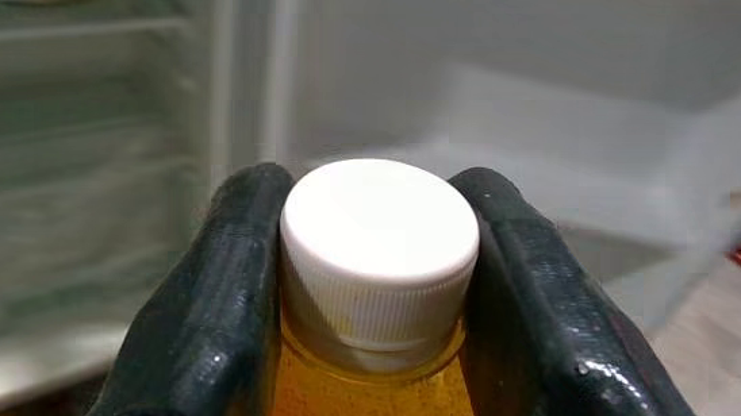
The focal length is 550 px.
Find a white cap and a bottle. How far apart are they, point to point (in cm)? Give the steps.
White cap: at (380, 238), depth ~ 7.3 cm
Bottle: at (371, 413), depth ~ 8.0 cm
Gap across the image ~ 2.7 cm
Depth gap = 8.0 - 7.3 = 0.7 cm
Straight-line distance = sqrt(gap across the image**2 + depth gap**2) = sqrt(2.7**2 + 0.7**2) = 2.8 cm
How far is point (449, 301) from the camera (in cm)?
7.3
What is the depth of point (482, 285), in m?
0.076
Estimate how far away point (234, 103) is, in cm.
51.7
